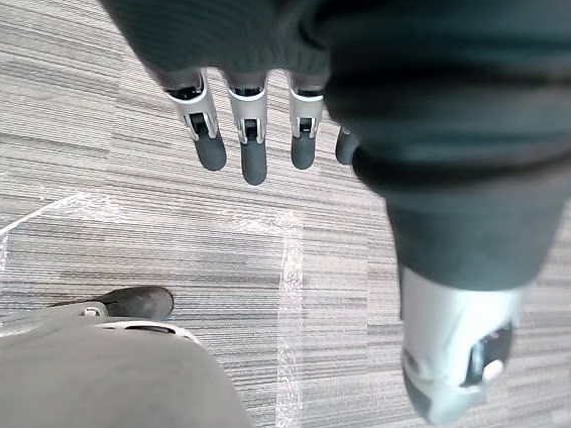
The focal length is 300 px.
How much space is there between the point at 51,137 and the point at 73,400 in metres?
0.482

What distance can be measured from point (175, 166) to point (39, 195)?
0.203 m

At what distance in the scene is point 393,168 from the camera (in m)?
0.062

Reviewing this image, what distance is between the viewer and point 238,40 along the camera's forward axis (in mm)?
70

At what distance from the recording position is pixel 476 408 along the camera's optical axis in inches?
31.34

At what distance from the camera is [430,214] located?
0.062 m

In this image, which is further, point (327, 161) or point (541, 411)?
point (541, 411)

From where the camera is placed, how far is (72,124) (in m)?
0.484

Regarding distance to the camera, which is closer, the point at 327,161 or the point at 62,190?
the point at 62,190

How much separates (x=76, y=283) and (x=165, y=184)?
8.14 inches

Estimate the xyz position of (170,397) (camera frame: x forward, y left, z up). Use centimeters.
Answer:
(14.4, 5.4, -8.7)

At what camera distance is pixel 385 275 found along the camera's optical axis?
0.713 metres

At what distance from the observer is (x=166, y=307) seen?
49.7cm

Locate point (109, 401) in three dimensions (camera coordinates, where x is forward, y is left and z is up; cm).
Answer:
(13.2, 7.7, -8.2)

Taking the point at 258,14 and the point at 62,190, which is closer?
the point at 258,14

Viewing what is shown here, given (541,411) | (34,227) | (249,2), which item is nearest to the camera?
(249,2)

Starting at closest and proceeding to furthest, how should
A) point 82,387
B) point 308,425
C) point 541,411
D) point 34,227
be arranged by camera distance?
1. point 82,387
2. point 34,227
3. point 308,425
4. point 541,411

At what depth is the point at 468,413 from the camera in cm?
78.3

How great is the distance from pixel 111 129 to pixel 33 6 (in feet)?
0.709

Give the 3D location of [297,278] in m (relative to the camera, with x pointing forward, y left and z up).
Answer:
(0.618, -0.024, -0.130)

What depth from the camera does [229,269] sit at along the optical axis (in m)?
0.564

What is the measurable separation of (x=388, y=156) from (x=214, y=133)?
0.351 feet

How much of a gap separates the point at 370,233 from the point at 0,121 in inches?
27.46
